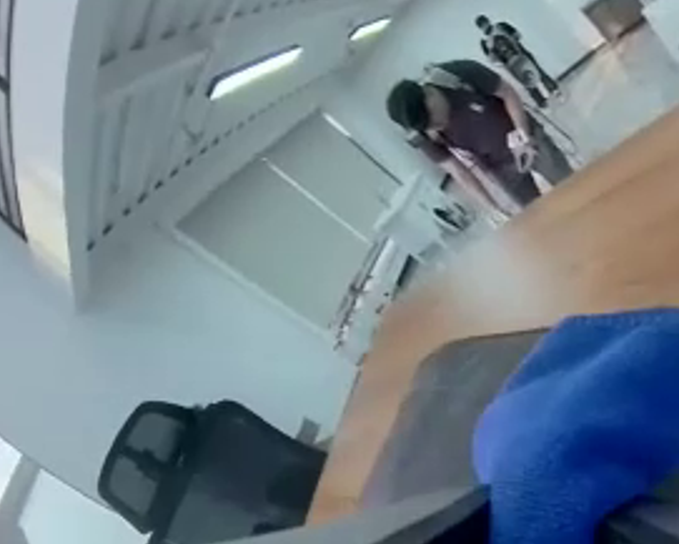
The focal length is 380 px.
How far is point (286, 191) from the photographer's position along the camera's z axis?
5.404 meters

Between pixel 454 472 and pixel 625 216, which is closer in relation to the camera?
pixel 454 472

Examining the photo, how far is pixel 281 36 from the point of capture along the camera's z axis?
3.897 meters

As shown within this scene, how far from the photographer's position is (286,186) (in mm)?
5436

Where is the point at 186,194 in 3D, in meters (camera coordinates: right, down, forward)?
(-1.739, -0.853, 4.586)

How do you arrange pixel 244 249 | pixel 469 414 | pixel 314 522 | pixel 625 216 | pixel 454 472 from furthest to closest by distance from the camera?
pixel 244 249
pixel 314 522
pixel 625 216
pixel 469 414
pixel 454 472

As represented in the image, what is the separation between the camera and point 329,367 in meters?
4.273

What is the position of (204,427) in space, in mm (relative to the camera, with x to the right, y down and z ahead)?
(-433, 449, 1186)

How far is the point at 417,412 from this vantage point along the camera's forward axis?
270mm

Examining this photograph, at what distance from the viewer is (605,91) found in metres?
3.443

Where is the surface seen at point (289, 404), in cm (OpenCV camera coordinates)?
(-55.3, 130.2, 393.0)

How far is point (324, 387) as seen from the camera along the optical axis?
13.596 feet

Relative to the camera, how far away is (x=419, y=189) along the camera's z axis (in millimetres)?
4927

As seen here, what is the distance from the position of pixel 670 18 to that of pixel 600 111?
1.224m

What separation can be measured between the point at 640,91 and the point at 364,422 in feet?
13.190

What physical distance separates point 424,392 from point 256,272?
444.4cm

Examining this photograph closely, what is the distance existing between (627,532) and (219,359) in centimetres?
412.6

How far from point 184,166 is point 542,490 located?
5.161 m

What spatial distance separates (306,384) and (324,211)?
8.074ft

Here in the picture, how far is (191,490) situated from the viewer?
3.515 ft

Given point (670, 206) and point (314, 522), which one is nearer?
point (670, 206)

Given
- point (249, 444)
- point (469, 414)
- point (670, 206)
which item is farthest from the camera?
point (249, 444)

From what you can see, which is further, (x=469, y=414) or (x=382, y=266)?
(x=382, y=266)
